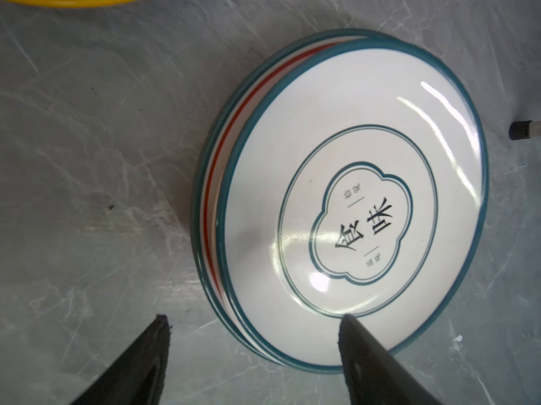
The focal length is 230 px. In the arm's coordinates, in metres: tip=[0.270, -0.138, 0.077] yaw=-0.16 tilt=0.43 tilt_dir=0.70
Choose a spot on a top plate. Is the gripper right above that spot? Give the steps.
Top plate: at (353, 193)
Spot straight below the gripper: (244, 296)
Gap right in the image ≈ 0.069 m
Gap up in the image ≈ 0.047 m
Image right, in the arm's axes = (cos(yaw), sin(yaw)) = (cos(-0.16), sin(-0.16)) = (0.987, -0.159)
Image up, in the arm's axes = (-sin(yaw), cos(yaw)) = (0.159, 0.987)
Move = gap right * image right + gap up * image up = 0.069 * (0.987, -0.159) + 0.047 * (0.159, 0.987) = (0.076, 0.035) m
Target = tip + move = (0.270, -0.138) + (0.076, 0.035) = (0.346, -0.103) m
Distance to move = sqrt(0.076^2 + 0.035^2) = 0.084 m
Lined up (within 0.02 m)? 0.084 >= 0.02, so no
